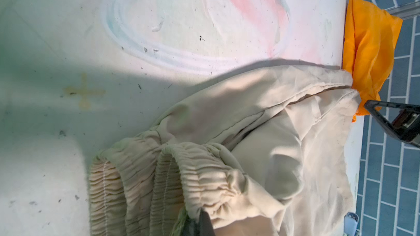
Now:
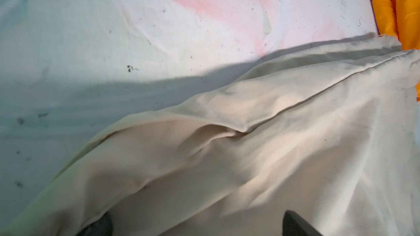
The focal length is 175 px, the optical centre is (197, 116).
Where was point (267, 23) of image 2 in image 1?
[278, 35]
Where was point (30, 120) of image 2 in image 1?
[149, 51]
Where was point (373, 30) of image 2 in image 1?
[339, 64]
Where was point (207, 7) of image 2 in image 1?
[247, 12]
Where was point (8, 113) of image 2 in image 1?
[140, 43]
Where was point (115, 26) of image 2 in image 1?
[198, 7]
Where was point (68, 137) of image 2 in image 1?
[165, 68]
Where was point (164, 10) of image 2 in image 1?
[224, 6]
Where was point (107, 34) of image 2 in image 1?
[193, 11]
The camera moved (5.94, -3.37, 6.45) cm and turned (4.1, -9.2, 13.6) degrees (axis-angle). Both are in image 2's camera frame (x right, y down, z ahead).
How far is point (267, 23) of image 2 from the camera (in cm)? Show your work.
Match in image 1: (278, 35)
Lens distortion: small, but non-square pixels can throw off triangulation
Depth ≈ 18.1 cm
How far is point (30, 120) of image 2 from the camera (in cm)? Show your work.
Match in image 1: (149, 51)
Lens distortion: small
With the camera's turn undone = (149, 51) rotated by (-4.1, 9.2, -13.6) degrees = (167, 76)
Shift in x = 167 - 30 = 137 px
Pixels from centre = 167 - 197 = -30 px
Depth = (focal length * move right - pixels from centre * move ahead) / shift = (175 * 5.94 - (-30) * 6.45) / 137 = (1039.5 - (-193.5)) / 137 = 1233 / 137 = 9.0 cm
